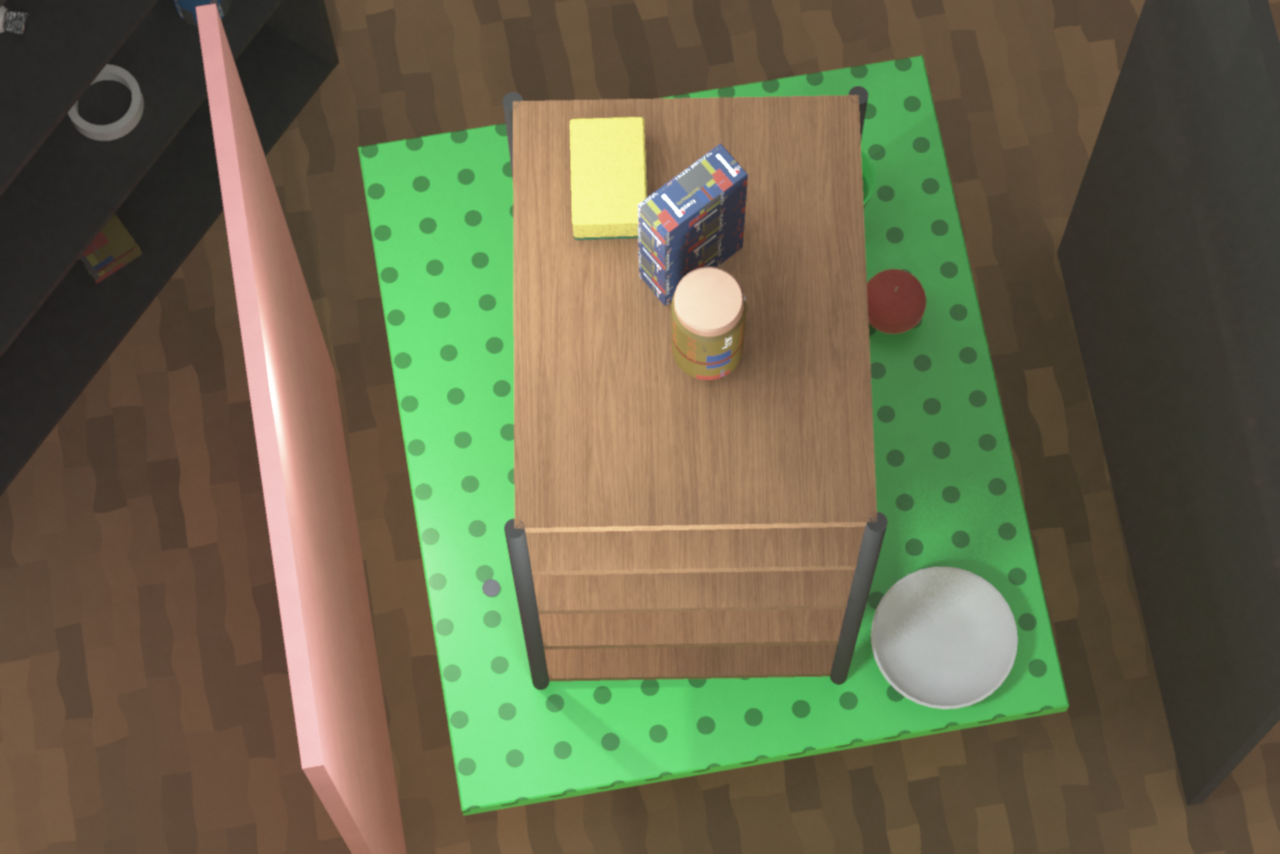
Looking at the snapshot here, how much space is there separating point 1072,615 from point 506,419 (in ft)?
3.42

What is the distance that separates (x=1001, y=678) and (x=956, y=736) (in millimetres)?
795

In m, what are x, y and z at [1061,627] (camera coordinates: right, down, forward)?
(0.565, 0.269, 3.902)

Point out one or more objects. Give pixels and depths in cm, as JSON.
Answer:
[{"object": "sponge", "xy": [607, 177], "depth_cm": 261.4}, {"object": "jar", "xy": [708, 323], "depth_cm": 247.9}]

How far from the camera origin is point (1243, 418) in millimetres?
3202

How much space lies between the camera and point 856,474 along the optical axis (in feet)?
8.42

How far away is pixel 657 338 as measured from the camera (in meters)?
2.61

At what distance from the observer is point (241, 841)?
3.82 m

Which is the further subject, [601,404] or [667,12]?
[667,12]

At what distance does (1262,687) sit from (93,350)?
65.87 inches

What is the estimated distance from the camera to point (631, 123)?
2.63m

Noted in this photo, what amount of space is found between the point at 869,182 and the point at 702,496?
2.425 feet

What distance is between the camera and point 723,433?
8.465 ft

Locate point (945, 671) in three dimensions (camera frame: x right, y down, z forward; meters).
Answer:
(0.326, 0.261, 3.109)

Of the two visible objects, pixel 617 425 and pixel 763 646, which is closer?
pixel 617 425

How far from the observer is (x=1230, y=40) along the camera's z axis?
2999mm

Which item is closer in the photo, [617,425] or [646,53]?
[617,425]

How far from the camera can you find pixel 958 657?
311.4cm
